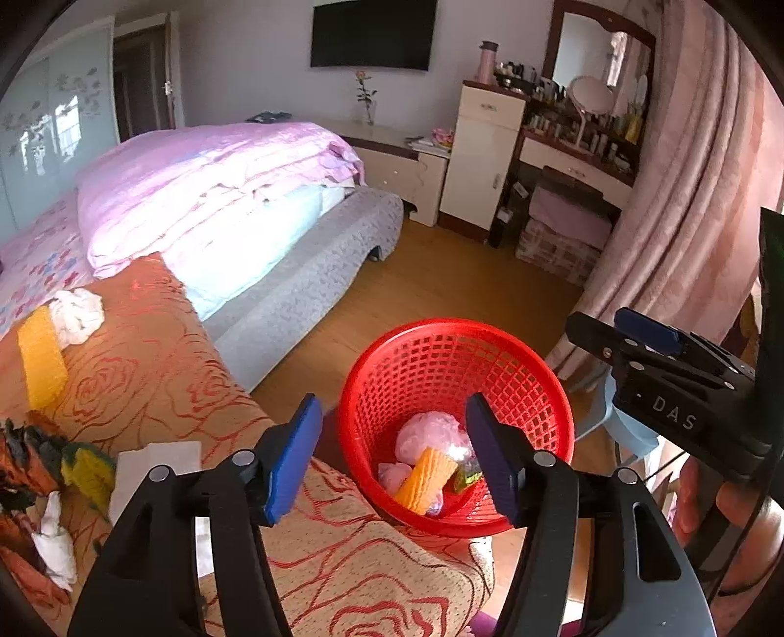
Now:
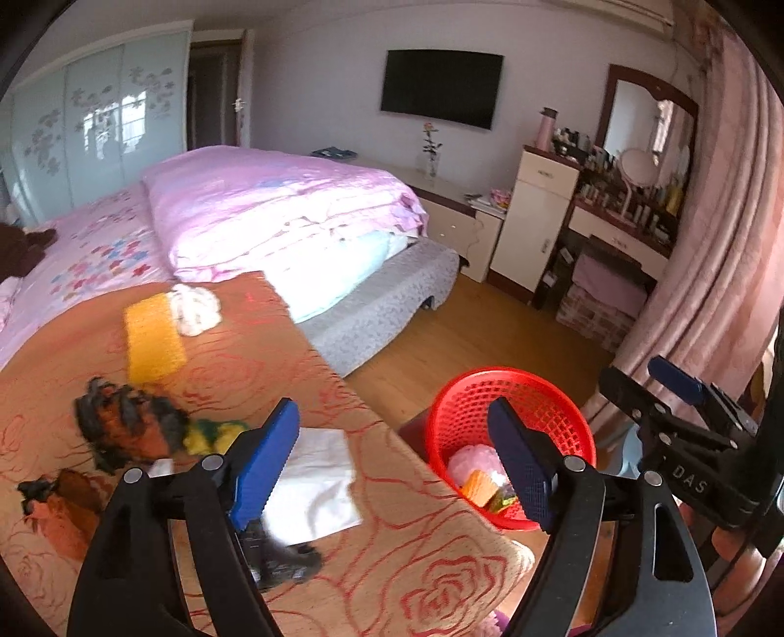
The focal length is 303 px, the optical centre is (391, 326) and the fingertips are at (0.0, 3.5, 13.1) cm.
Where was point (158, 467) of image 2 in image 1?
[50, 502]
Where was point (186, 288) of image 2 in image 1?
[66, 293]
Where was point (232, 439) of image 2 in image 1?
[82, 467]
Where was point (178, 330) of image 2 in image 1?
[60, 342]
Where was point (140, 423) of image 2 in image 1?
[27, 456]
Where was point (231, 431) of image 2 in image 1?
[80, 459]
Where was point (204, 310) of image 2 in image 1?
[83, 313]
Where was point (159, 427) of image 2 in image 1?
[39, 458]
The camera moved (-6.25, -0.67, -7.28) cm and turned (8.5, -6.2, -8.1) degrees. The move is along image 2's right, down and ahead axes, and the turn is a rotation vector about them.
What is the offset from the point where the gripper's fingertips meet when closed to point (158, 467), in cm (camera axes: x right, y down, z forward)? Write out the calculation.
Same point in image 1: (50, 502)
Lens distortion: too large to triangulate
Estimated depth: about 14.4 cm
Right of the camera: about -16.0 cm
Down from the camera: about 9.6 cm
From the fingertips = (right, down, depth) - fingertips = (-16.0, 9.6, 14.4) - (0.0, 3.5, 13.1) = (-16.0, 6.1, 1.3) cm
Between the fingers? no
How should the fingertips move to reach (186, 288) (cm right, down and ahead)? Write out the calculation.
Same point in image 1: (66, 293)
Lens distortion: too large to triangulate
Estimated depth: about 25.8 cm
Right of the camera: about -21.1 cm
Down from the camera: about -3.9 cm
From the fingertips = (right, down, depth) - fingertips = (-21.1, -3.9, 25.8) - (0.0, 3.5, 13.1) = (-21.1, -7.4, 12.7) cm
Between the fingers? no
